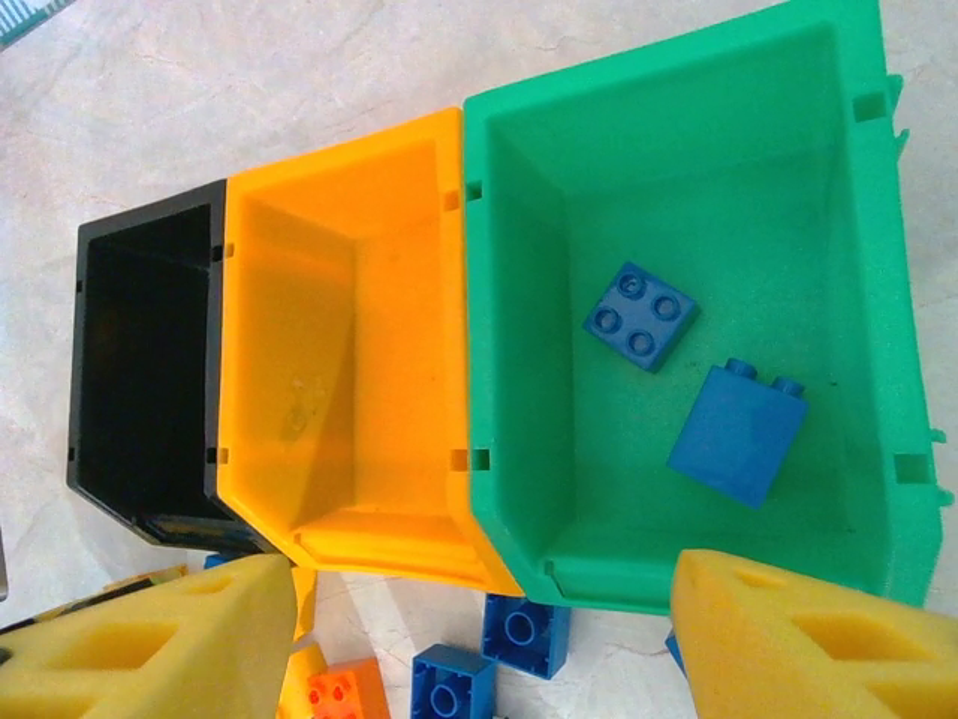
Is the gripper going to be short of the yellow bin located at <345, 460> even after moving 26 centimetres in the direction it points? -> no
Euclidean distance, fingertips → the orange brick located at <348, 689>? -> 0.23 metres
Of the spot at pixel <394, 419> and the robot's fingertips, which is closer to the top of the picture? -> the spot at pixel <394, 419>
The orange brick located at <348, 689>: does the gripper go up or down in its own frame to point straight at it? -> down
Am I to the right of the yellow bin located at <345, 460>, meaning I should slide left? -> yes
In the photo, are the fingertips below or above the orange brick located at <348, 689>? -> above
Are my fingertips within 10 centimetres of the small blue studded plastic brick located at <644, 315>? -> no
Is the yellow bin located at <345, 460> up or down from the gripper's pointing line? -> down
